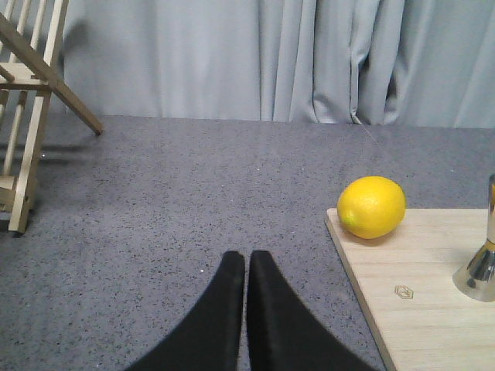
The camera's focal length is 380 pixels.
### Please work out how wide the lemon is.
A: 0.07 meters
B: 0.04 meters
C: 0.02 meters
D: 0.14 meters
A

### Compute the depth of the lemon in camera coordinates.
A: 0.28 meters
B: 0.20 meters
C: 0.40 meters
C

